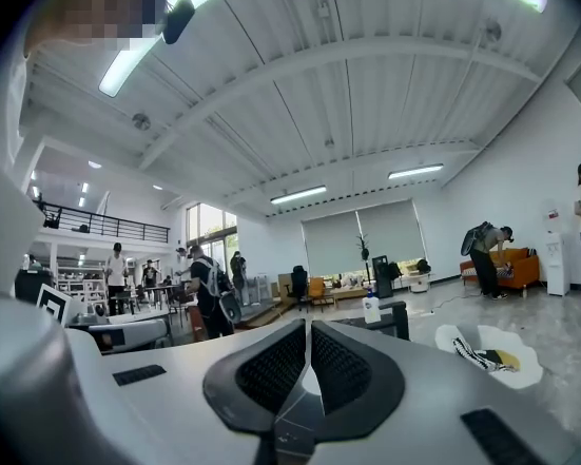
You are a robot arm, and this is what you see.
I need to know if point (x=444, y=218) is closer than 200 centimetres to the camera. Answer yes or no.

no

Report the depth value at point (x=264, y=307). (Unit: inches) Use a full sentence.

Seen from the camera, point (x=264, y=307) lies at a depth of 149.1 inches.

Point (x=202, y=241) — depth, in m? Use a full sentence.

The distance between the lens and point (x=202, y=241) is 5.260 metres.

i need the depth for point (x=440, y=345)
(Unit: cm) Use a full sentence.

The depth of point (x=440, y=345) is 61.3 centimetres.

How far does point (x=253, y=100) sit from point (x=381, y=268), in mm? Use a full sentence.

As the crow flies, point (x=381, y=268) to point (x=253, y=100) is 3960 millimetres.

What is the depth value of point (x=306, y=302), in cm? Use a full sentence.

The camera is separated from point (x=306, y=302) by 402.4 centimetres.

